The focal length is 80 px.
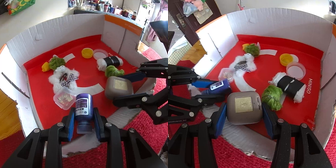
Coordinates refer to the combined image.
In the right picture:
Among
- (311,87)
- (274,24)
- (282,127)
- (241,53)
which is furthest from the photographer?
(241,53)

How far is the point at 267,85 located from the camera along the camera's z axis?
153 mm

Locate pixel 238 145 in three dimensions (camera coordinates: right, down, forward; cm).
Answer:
(-1.3, 6.5, 6.9)

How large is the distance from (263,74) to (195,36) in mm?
1376

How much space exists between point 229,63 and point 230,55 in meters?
0.035

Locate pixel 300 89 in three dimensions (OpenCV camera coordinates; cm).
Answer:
(7.5, 0.8, 11.3)

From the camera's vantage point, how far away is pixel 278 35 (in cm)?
17.4

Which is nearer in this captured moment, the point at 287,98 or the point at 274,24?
the point at 287,98

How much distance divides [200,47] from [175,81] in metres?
0.333

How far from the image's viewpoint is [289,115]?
11.5 centimetres

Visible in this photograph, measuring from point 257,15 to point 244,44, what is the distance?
88 millimetres

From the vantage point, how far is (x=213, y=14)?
986 mm

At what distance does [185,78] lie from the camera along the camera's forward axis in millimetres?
116

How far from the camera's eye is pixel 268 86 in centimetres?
12.7

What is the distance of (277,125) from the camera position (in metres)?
0.072

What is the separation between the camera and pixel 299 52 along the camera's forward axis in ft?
0.568

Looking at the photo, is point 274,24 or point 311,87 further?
point 274,24
